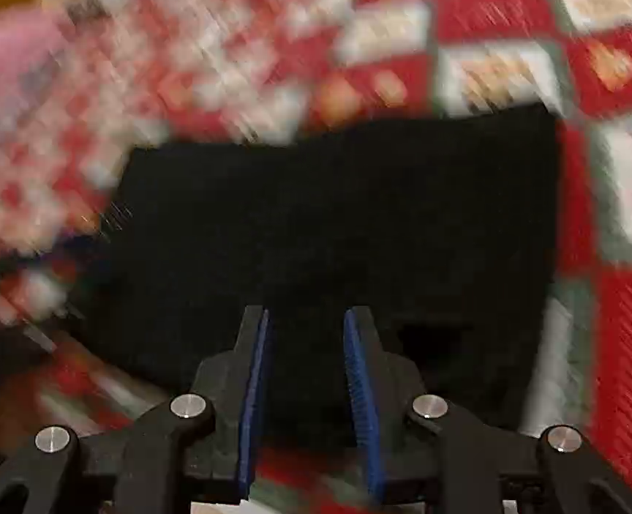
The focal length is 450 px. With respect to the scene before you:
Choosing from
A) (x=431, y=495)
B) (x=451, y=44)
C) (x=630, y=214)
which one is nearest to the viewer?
(x=431, y=495)

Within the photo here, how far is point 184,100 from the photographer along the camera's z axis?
1.481ft

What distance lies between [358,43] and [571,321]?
309 mm

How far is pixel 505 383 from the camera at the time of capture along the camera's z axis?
0.14 metres

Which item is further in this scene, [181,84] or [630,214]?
[181,84]

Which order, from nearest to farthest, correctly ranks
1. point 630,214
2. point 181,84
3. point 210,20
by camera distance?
point 630,214
point 181,84
point 210,20

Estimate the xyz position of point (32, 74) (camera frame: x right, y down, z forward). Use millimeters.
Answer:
(-649, -398, 814)

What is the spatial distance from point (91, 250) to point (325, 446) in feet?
0.71

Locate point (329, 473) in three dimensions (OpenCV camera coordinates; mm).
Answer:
(6, 89, 169)

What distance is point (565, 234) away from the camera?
166 mm

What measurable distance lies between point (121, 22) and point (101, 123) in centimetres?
54.8

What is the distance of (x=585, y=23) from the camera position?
0.816 ft

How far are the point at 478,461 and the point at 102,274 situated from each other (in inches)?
9.99

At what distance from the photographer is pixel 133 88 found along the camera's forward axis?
0.55 m

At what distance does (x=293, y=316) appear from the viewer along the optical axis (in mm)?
194

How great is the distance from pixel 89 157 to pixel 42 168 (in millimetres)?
135

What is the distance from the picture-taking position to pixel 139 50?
65.5 centimetres

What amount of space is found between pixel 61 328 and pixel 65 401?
9.0 centimetres

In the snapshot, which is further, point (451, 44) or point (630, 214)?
point (451, 44)

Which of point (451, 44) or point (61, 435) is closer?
point (61, 435)

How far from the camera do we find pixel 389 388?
0.09m

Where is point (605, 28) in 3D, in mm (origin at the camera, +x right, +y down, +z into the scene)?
(205, -151, 236)

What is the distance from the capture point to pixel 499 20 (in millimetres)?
293
